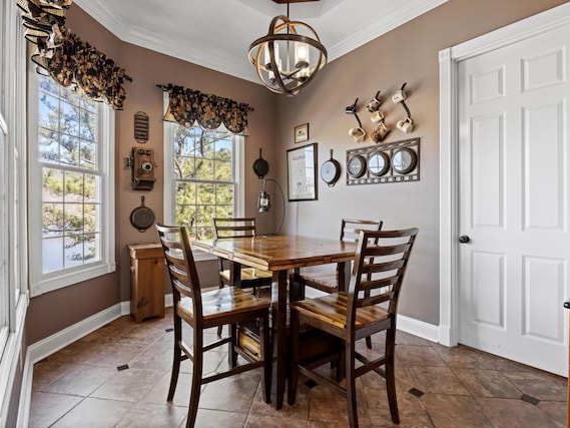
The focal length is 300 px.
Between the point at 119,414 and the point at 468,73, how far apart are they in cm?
344

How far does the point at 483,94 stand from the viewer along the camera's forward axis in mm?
2425

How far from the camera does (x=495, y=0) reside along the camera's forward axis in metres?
2.27

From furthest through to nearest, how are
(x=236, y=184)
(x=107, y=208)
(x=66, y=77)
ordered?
(x=236, y=184) > (x=107, y=208) > (x=66, y=77)

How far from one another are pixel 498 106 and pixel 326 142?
177cm

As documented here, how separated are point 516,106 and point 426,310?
1784 mm

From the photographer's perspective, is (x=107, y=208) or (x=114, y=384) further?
(x=107, y=208)

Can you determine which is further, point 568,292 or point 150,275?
point 150,275

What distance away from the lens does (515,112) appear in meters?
2.25

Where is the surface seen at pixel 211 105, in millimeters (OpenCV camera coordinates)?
(-901, -1329, 3686)

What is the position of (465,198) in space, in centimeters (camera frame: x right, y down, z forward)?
(151, -13, 253)

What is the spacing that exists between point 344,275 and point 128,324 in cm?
219

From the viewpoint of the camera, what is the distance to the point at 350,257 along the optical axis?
1.80m

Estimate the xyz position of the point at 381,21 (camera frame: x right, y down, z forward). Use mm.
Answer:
(950, -1903, 2984)

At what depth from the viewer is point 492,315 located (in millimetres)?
2394

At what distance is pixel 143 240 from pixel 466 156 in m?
3.27

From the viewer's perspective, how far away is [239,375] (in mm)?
2097

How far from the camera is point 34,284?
88.7 inches

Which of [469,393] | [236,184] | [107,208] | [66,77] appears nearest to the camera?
[469,393]

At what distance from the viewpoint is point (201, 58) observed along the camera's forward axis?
12.1 ft

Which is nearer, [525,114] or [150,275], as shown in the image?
[525,114]

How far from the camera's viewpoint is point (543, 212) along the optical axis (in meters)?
2.13

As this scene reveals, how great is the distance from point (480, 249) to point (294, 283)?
1538mm
